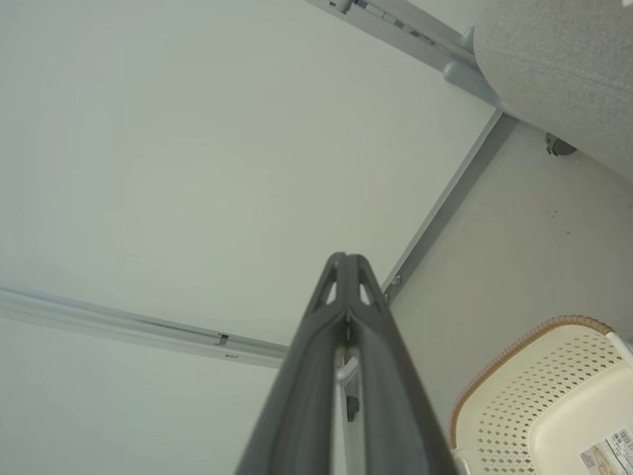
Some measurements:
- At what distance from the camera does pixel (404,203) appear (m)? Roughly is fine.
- 0.83 meters
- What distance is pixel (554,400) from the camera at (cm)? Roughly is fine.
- 45 centimeters
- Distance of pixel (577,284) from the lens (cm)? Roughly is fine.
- 49 centimeters
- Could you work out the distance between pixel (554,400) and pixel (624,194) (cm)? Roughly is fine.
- 33 centimeters
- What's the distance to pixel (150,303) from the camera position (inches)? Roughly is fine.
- 40 inches
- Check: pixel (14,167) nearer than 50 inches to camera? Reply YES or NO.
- YES
